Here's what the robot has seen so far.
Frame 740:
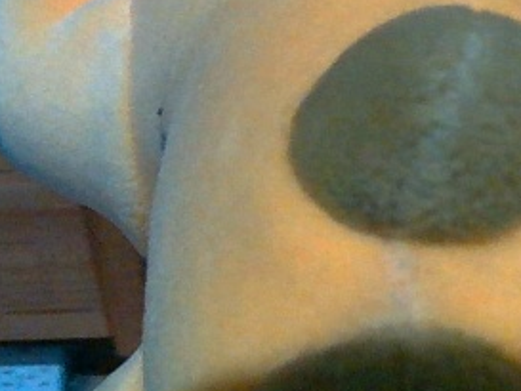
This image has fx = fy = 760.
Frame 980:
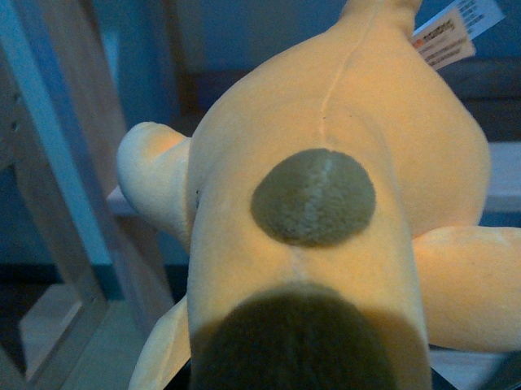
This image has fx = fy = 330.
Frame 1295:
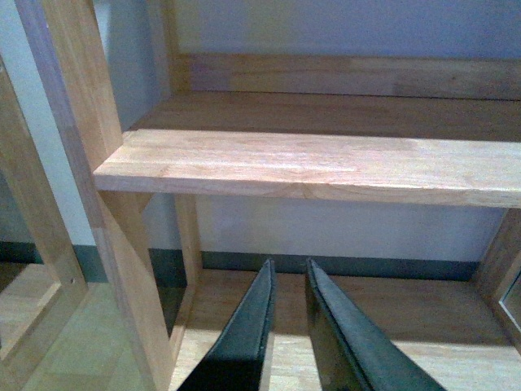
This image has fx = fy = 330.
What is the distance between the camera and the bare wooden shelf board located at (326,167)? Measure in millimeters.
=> Around 291 mm
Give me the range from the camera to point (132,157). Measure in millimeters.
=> Around 301 mm
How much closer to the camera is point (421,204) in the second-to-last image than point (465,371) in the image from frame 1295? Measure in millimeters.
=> 453 mm
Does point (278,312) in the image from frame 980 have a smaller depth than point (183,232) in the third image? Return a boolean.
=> True
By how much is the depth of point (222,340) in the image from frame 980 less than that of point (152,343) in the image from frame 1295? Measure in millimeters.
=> 368 mm
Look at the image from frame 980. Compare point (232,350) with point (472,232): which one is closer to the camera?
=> Point (232,350)
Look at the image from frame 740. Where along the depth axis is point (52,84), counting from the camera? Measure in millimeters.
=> Around 124 mm
